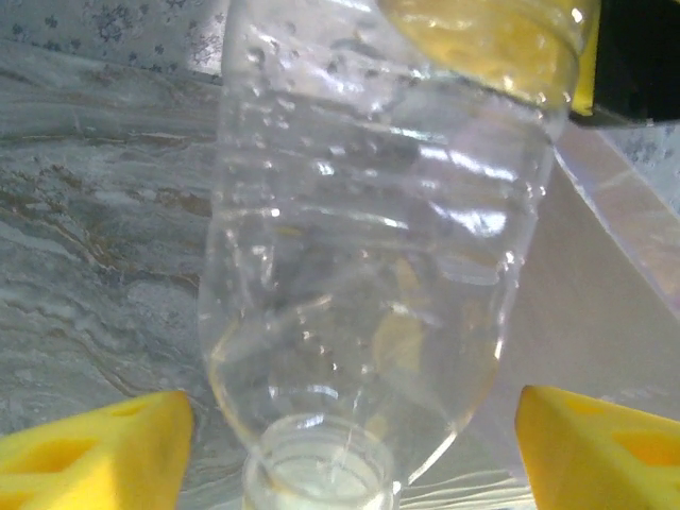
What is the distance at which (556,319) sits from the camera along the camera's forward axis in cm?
18.2

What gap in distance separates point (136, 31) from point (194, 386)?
0.43 metres

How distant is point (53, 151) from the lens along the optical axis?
37.8 cm

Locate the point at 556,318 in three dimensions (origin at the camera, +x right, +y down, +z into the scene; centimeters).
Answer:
(9.2, 2.7, 18.2)

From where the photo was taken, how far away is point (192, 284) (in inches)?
15.27

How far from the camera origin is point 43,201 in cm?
34.6

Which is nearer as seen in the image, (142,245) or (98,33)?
(142,245)

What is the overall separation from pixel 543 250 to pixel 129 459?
172 millimetres

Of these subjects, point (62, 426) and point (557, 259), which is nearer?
point (62, 426)

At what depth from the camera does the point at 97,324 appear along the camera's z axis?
0.32m

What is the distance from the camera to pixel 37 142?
37.3 cm

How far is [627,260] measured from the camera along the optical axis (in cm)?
16.0

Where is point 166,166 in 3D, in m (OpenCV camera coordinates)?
(-0.193, -0.096, 0.448)

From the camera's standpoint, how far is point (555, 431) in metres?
0.08

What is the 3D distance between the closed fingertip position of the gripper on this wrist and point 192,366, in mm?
289

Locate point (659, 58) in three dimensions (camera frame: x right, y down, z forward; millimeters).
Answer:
(85, -53, 111)

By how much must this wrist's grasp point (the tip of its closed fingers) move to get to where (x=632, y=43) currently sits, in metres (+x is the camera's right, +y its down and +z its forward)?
(0.078, -0.094, 0.021)

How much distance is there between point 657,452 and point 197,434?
12.44 inches

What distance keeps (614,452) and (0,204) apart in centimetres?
41.4

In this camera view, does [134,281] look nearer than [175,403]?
No

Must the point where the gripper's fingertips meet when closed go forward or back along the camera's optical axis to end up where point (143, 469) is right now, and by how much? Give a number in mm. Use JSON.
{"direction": "back", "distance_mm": 18}

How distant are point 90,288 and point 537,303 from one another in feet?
1.06

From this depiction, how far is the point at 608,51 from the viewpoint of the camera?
0.12 meters

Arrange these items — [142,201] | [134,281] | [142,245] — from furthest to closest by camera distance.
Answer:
[142,201] > [142,245] > [134,281]

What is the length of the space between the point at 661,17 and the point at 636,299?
0.323 ft

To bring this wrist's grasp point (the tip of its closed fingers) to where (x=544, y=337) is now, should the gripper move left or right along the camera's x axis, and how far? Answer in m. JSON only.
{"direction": "right", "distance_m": 0.088}

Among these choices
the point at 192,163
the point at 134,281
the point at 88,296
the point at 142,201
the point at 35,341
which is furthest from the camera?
the point at 192,163
